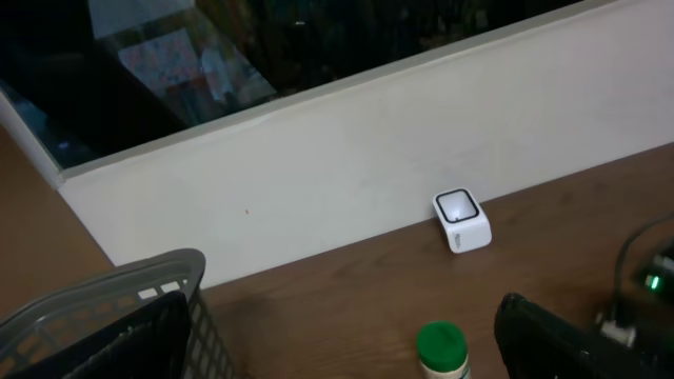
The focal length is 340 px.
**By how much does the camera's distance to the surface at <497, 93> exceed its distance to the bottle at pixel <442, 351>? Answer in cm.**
It's 28.2 centimetres deeper.

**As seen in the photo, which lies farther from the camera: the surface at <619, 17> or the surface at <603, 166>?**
It would be the surface at <603, 166>.

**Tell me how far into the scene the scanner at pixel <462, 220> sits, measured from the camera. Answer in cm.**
Depth: 69.2 centimetres.

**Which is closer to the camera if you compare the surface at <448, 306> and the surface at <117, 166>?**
Going with the surface at <448, 306>.

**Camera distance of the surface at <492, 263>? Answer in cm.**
65.9 centimetres from the camera.

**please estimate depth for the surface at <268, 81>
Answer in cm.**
Around 70.5 centimetres.

